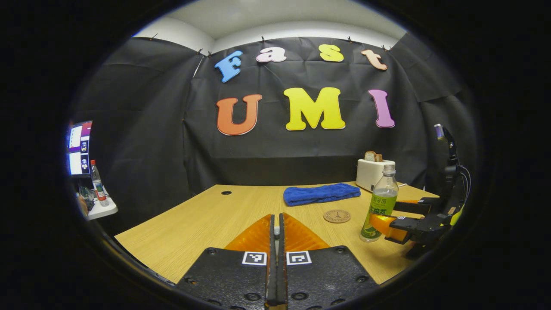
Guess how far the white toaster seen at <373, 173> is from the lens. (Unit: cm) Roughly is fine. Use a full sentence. Relative to the camera, the white toaster seen at <373, 173> sits at a depth of 48cm.
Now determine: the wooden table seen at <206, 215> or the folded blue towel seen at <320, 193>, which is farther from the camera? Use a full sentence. In terms of distance to the camera, between the wooden table seen at <206, 215> and the folded blue towel seen at <320, 193> the larger belongs to the folded blue towel.
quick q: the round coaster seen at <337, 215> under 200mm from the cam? Nope.
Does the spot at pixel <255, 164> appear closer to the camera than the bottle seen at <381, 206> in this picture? Nope.
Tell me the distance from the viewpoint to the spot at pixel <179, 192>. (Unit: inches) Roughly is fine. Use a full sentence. From where the picture was taken, the spot at pixel <179, 192> is about 29in away.
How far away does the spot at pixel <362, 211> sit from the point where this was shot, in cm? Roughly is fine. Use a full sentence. Seen from the camera, the spot at pixel <362, 211> lies at a depth of 36cm.
